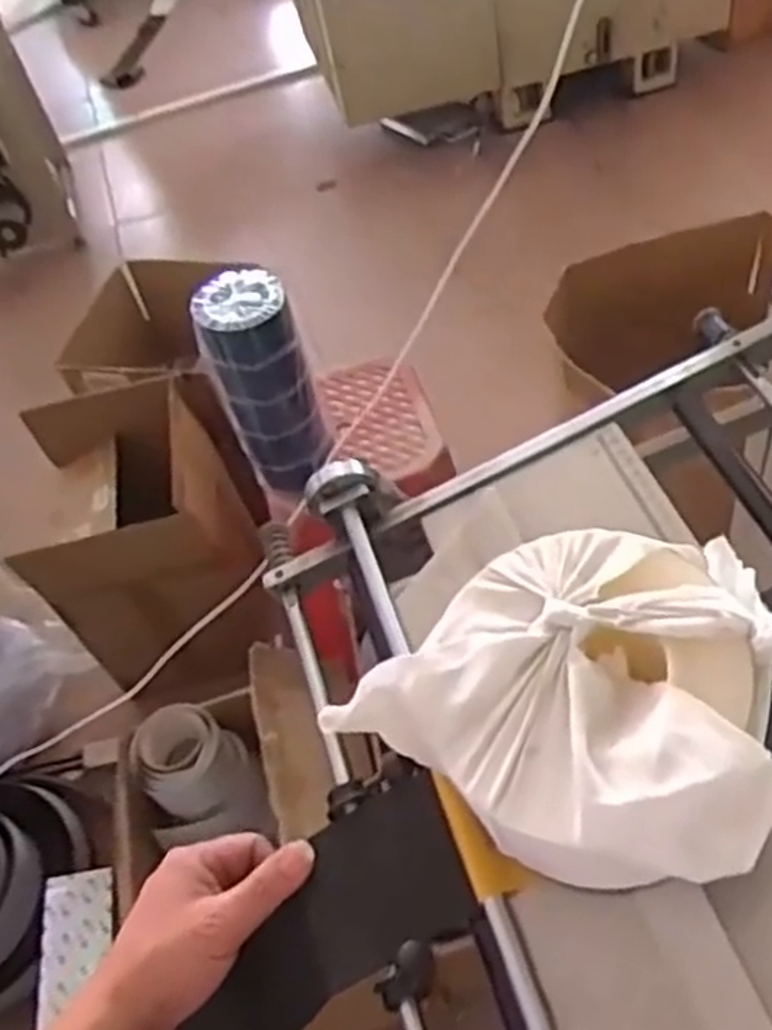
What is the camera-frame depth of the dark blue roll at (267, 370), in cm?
120.3
